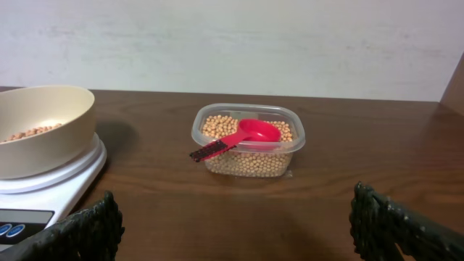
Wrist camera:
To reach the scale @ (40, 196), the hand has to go left.
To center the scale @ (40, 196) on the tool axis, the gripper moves 0.227 m to the left and 0.117 m down.
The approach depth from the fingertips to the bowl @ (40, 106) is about 0.272 m.
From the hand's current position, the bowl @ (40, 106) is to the left.
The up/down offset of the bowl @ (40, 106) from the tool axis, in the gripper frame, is 0.047 m down.
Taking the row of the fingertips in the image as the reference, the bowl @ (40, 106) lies above it.
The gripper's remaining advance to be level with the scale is 0.147 m.
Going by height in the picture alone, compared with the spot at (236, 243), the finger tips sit higher.
